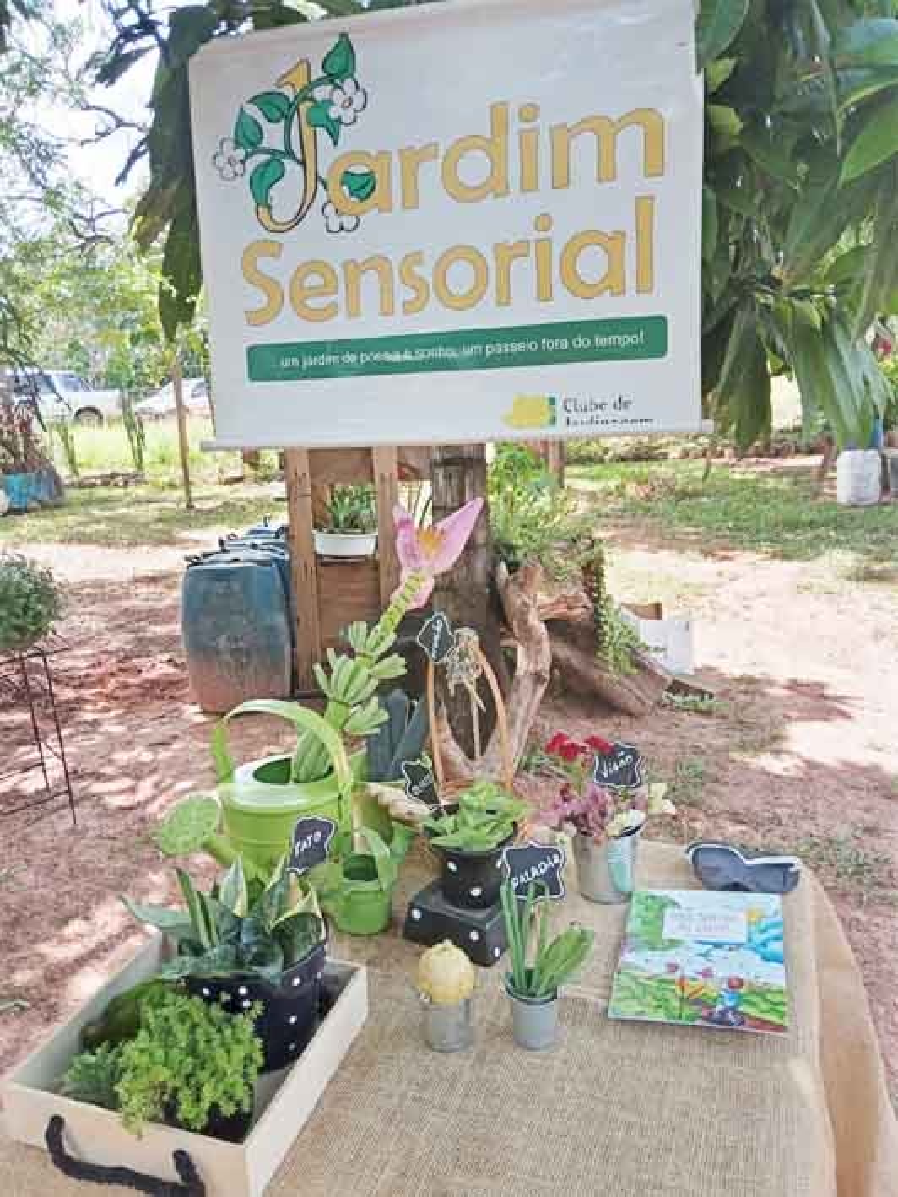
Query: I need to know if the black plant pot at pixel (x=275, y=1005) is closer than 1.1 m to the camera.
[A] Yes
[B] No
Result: B
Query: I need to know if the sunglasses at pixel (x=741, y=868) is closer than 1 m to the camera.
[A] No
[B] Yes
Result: A
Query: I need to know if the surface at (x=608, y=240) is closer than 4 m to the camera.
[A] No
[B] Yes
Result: B
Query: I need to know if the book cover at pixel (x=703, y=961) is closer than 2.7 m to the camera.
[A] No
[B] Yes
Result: B
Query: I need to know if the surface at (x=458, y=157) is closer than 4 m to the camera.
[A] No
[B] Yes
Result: B
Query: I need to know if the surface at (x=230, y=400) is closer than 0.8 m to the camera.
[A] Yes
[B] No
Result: B
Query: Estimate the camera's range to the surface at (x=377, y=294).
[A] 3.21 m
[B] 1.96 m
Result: B
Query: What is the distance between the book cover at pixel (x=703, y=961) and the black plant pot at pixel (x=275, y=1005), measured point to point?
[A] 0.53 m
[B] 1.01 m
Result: A
